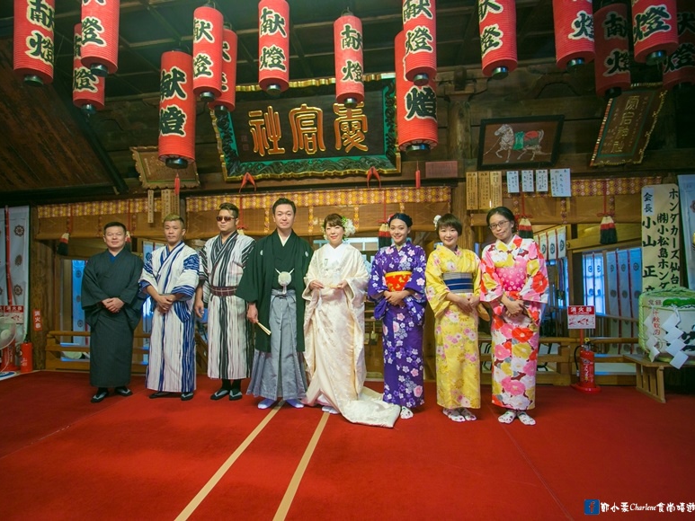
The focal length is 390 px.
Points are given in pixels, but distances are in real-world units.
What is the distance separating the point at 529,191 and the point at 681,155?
195 cm

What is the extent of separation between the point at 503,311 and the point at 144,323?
714 centimetres

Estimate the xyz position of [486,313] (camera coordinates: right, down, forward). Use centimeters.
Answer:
(147, 56, 416)

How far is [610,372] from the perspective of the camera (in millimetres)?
5405

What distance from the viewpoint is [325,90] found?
5152 mm

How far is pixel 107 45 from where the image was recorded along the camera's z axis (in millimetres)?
3496

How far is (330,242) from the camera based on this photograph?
167 inches

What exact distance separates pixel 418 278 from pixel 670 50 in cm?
289

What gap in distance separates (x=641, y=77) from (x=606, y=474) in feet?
18.0

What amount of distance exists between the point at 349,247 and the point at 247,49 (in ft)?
11.7

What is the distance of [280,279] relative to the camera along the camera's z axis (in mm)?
4193

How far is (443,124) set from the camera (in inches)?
233

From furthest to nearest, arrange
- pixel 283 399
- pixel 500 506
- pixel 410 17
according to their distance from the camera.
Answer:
1. pixel 283 399
2. pixel 410 17
3. pixel 500 506

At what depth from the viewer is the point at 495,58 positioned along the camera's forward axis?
3443 mm

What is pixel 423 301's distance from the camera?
4027 millimetres

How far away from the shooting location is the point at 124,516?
7.41ft

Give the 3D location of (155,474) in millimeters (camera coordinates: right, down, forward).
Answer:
(-1391, 1553, 2749)

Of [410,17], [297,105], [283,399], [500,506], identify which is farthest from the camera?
[297,105]

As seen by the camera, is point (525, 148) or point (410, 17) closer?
point (410, 17)

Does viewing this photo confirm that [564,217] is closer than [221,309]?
No

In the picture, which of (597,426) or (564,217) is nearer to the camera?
(597,426)

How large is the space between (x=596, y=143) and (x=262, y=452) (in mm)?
5389

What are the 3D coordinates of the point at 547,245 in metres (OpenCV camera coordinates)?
(4.68, -0.35, 9.27)
